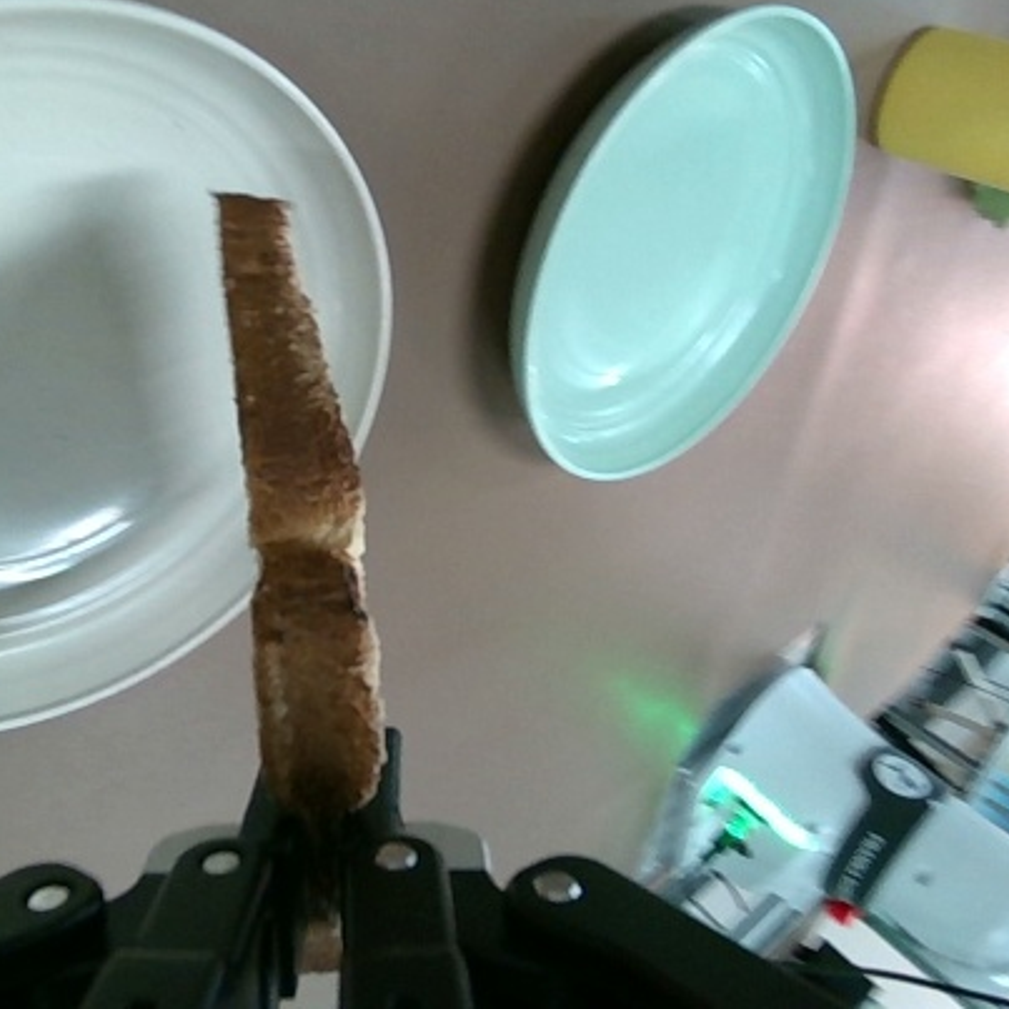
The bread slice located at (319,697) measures 1.6cm across.
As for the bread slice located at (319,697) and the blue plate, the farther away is the blue plate.
